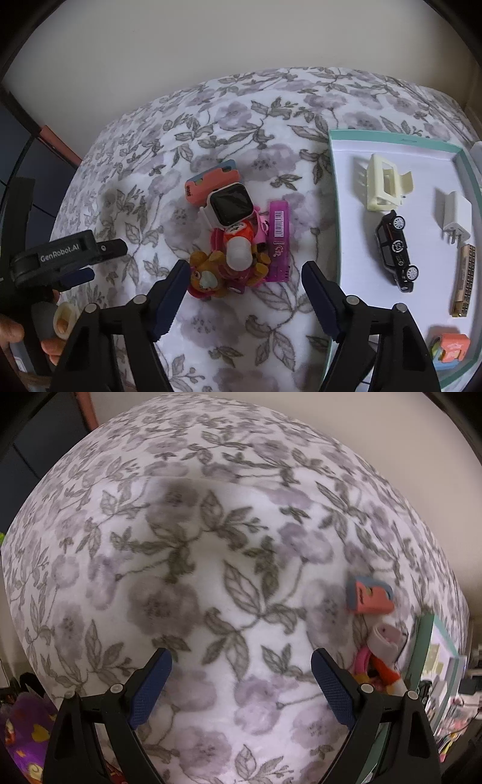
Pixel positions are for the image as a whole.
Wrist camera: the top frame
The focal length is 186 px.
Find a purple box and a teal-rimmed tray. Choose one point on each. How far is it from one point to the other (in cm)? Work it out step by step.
Purple box: at (278, 241), depth ≈ 16.9 cm
Teal-rimmed tray: at (354, 241), depth ≈ 15.2 cm
Gap in the image plane ≈ 7.3 cm
Depth gap = 16.9 − 15.2 = 1.7 cm
Distance = √(gap in the image plane² + depth gap²) = √(7.3² + 1.7²) = 7.5 cm
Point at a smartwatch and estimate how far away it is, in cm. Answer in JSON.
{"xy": [230, 207], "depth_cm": 15.7}
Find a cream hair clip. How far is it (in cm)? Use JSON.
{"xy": [384, 184], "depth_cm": 14.1}
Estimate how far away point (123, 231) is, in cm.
25.8
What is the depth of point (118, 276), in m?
0.225
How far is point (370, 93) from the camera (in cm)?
22.1
